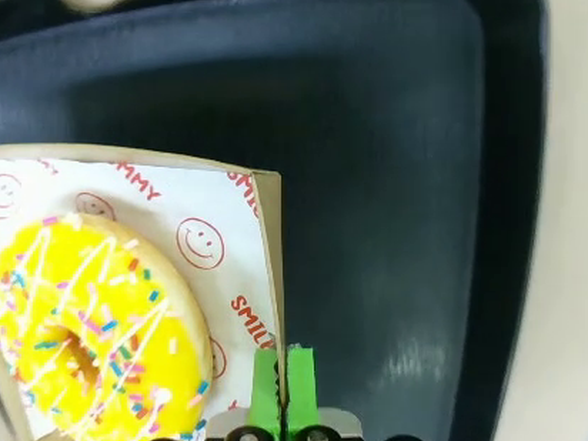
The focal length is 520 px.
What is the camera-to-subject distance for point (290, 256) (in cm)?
23.6

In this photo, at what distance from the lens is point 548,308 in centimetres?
24.5

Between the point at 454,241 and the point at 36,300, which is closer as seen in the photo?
the point at 36,300

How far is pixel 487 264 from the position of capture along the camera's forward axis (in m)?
0.224

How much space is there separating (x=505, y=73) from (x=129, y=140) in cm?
16.0

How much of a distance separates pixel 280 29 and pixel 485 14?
0.082m

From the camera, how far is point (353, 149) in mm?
214

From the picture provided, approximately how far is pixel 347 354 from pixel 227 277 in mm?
126

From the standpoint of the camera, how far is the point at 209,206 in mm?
147

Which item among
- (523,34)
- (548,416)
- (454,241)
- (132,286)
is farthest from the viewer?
(548,416)

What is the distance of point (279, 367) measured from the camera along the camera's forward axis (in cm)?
12.8

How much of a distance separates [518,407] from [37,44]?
31.7 centimetres

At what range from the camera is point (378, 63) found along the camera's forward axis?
7.84 inches

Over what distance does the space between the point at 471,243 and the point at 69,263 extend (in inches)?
6.68

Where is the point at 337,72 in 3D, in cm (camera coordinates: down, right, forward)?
(-5.9, 1.8, 20.2)

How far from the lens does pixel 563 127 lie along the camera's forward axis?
0.680 ft

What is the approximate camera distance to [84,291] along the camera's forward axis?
149 mm

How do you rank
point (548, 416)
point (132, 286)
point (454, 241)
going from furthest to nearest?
point (548, 416), point (454, 241), point (132, 286)

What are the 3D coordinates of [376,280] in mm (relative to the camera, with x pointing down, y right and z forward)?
(28, 38, 239)

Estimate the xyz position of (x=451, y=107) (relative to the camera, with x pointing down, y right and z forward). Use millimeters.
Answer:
(-47, 65, 204)

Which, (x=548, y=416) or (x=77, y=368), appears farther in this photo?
(x=548, y=416)

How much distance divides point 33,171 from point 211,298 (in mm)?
73

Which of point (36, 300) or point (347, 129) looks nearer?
point (36, 300)
